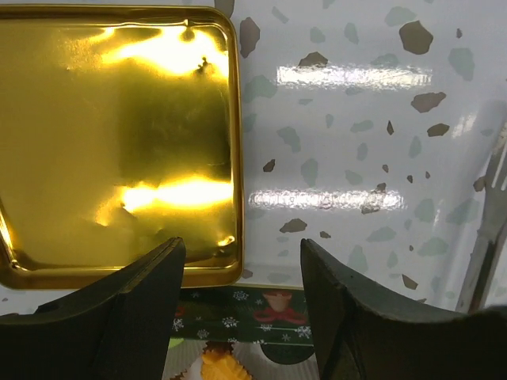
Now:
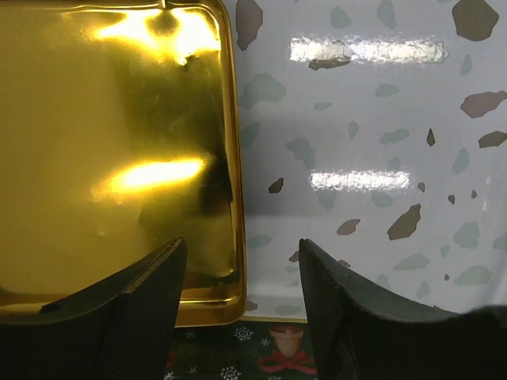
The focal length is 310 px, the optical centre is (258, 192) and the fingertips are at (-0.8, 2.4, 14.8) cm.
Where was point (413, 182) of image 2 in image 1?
[378, 164]
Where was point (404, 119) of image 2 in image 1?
[368, 112]
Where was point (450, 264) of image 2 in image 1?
[413, 236]
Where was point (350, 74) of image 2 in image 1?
[325, 77]
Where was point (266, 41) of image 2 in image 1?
[262, 51]
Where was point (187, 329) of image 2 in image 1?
[192, 290]
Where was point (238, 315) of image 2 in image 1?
[236, 278]
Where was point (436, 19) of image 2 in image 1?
[388, 38]
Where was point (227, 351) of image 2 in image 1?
[227, 307]
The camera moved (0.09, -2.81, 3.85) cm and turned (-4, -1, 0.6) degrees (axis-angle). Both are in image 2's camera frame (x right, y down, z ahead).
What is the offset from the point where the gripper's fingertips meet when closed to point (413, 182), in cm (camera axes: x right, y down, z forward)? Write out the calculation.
Match in image 1: (378, 164)
Lens distortion: small
Corrected for the turn = (378, 164) rotated by (4, 1, -0.6) degrees = (385, 140)
Disparity in y = 140 - 182 = -42 px
Pixels from centre = 140 - 192 = -52 px
Depth = (focal length × move down - pixels from centre × move ahead) / disparity = (310 × (-2.81) - (-52) × 3.85) / (-42) = (-871.1 - (-200.2)) / (-42) = -670.9 / (-42) = 16.0 cm
Right of the camera = (x - centre x) × depth / focal length = (413 - 258) × 16.0 / 310 = 8.0 cm
Down from the camera = (y - centre y) × depth / focal length = (182 - 192) × 16.0 / 310 = -0.5 cm
Offset = (right, down, depth) - fingertips = (8.0, -0.5, 16.0) - (-0.8, 2.4, 14.8) = (8.8, -2.9, 1.2) cm
Between the fingers? no
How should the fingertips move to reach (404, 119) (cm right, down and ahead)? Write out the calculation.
Match in image 1: (368, 112)
Lens distortion: small
Corrected for the turn = (368, 112) rotated by (4, 1, -0.6) degrees = (376, 87)
Disparity in y = 87 - 119 = -32 px
Pixels from centre = 87 - 192 = -105 px
Depth = (focal length × move down - pixels from centre × move ahead) / disparity = (310 × (-2.81) - (-105) × 3.85) / (-32) = (-871.1 - (-404.25)) / (-32) = -466.85 / (-32) = 14.6 cm
Right of the camera = (x - centre x) × depth / focal length = (404 - 258) × 14.6 / 310 = 6.9 cm
Down from the camera = (y - centre y) × depth / focal length = (119 - 192) × 14.6 / 310 = -3.4 cm
Offset = (right, down, depth) - fingertips = (6.9, -3.4, 14.6) - (-0.8, 2.4, 14.8) = (7.7, -5.8, -0.2) cm
Between the fingers? no
